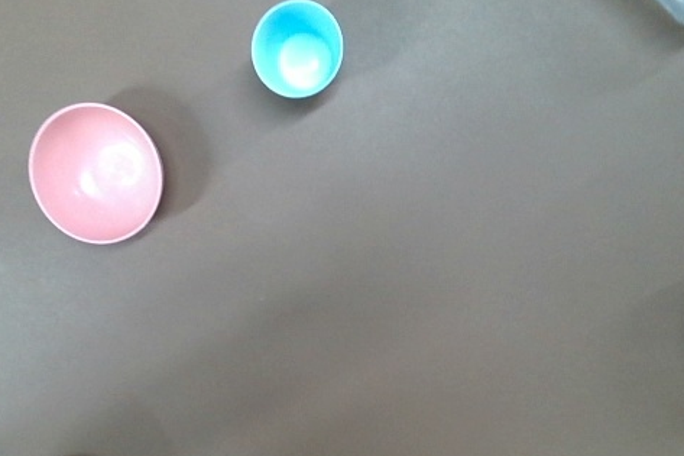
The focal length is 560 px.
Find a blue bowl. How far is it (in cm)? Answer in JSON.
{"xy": [298, 45], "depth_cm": 53.7}
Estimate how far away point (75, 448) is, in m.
0.693
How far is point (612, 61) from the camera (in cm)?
51.1
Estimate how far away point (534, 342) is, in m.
0.587
